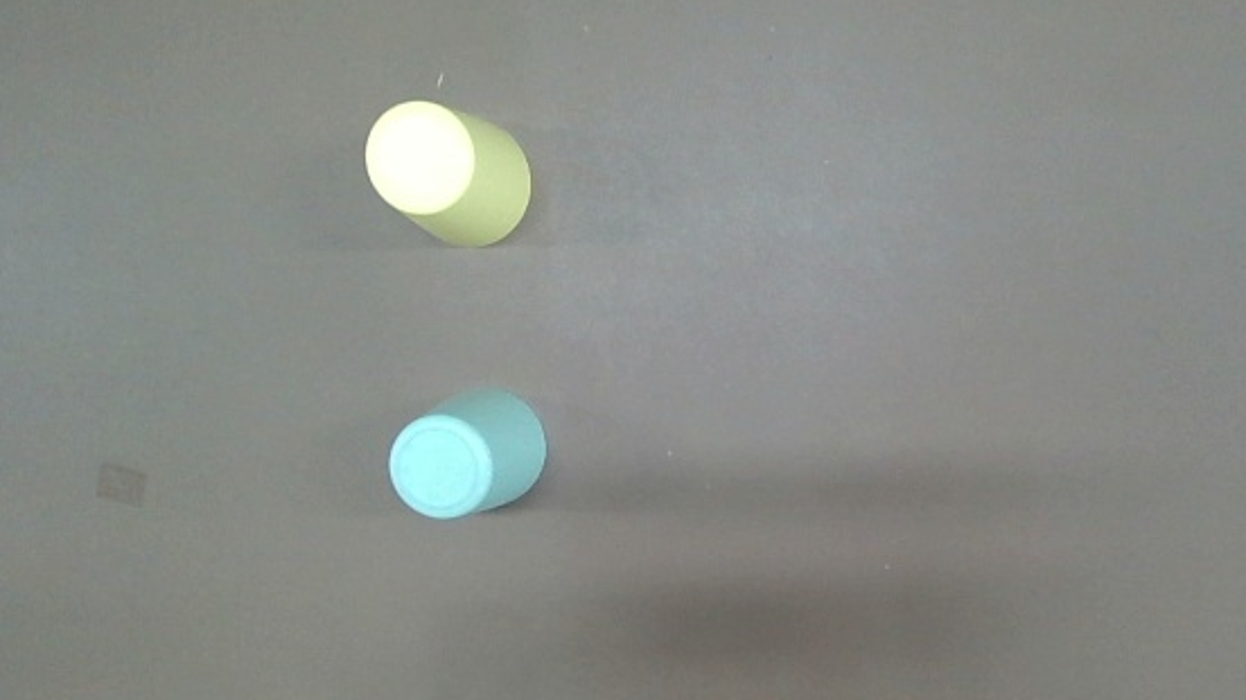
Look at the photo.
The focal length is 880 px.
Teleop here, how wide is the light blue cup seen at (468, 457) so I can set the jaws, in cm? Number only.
6.3

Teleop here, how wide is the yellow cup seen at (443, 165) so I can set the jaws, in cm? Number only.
6.6

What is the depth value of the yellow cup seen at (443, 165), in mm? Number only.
441

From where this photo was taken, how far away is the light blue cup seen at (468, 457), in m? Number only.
0.462

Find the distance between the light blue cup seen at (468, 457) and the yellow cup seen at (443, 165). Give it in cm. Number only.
14.9

